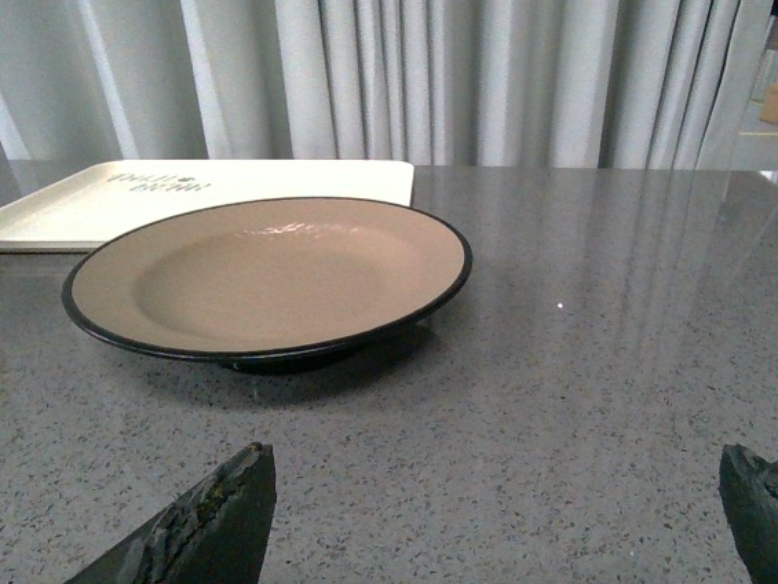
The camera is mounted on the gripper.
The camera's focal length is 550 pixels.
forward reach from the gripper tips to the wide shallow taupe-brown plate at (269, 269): 269 mm.
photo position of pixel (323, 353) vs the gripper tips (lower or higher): Higher.
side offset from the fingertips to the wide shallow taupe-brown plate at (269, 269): 126 mm left.
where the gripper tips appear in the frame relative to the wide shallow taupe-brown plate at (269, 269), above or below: Below.
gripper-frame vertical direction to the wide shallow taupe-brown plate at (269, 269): Down.
